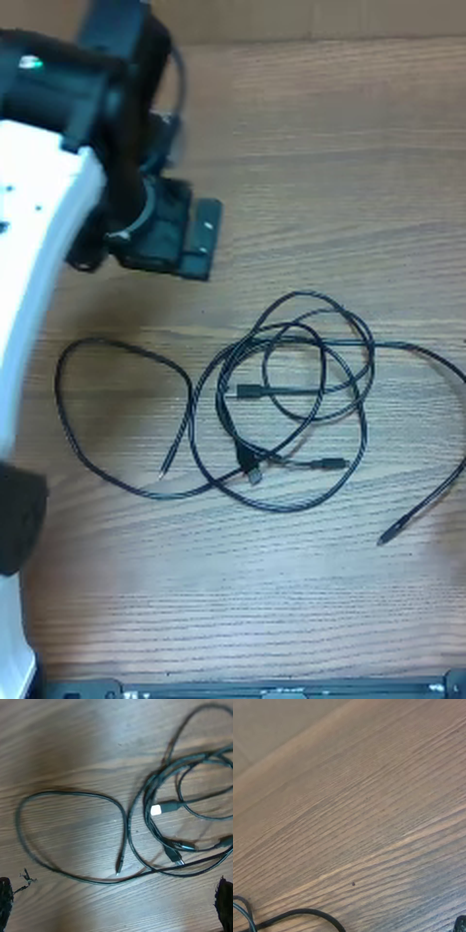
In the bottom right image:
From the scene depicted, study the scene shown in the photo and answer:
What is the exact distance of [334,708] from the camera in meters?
0.567

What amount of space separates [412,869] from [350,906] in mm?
64

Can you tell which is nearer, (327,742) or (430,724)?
(430,724)

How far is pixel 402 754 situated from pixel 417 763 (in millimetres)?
31

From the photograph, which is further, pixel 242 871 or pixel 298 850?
pixel 242 871

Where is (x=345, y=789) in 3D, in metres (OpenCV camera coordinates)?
(-0.007, -0.034, 0.377)

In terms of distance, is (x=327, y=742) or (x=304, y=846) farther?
(x=327, y=742)

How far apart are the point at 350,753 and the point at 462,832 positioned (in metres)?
0.226

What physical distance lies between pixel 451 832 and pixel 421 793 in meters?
0.062

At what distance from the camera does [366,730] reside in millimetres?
453

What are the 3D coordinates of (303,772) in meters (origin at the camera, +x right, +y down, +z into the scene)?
(-0.077, -0.071, 0.462)

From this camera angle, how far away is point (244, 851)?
1.286ft

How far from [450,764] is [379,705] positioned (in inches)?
8.64

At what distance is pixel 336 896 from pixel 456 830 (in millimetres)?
124

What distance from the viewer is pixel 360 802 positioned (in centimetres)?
34.6

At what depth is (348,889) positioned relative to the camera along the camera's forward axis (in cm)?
26.9

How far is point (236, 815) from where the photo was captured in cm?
47.6

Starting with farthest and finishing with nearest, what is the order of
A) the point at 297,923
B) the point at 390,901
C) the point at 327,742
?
1. the point at 327,742
2. the point at 297,923
3. the point at 390,901

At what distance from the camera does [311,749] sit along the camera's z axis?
1.653ft

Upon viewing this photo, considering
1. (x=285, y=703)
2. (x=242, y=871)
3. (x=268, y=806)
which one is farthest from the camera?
(x=285, y=703)

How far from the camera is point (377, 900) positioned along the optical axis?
0.248 m

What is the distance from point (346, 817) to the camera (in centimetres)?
33.8

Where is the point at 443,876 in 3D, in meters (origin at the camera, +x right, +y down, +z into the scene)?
(0.075, 0.049, 0.236)
